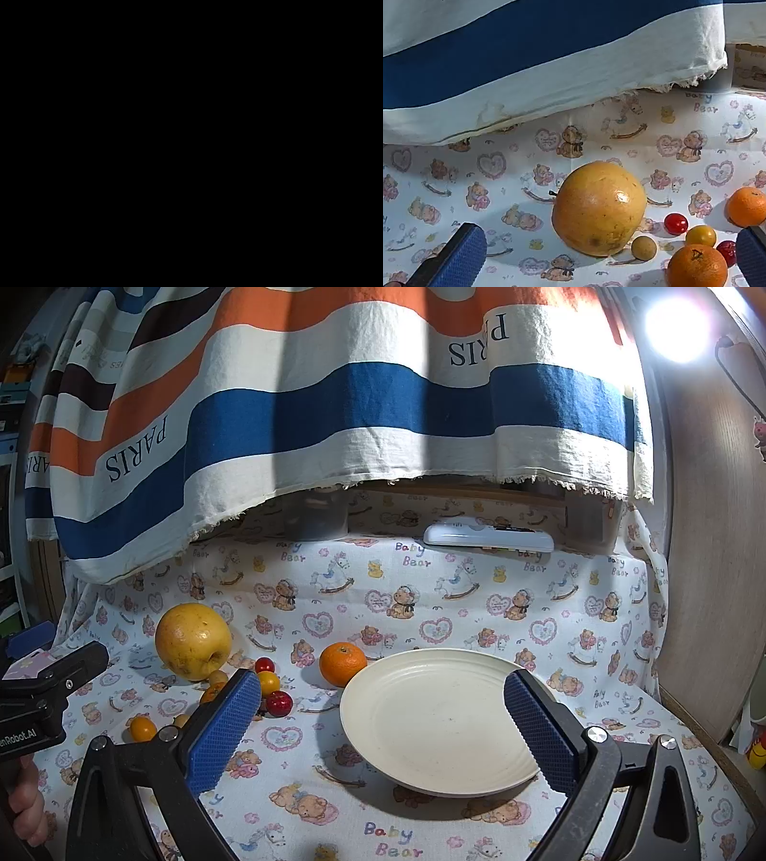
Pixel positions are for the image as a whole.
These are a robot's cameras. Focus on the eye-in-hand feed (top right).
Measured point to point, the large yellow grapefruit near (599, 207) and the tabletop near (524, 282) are 0.096 meters apart.
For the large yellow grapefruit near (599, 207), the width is 0.074 meters.
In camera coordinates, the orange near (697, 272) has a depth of 0.200 meters.
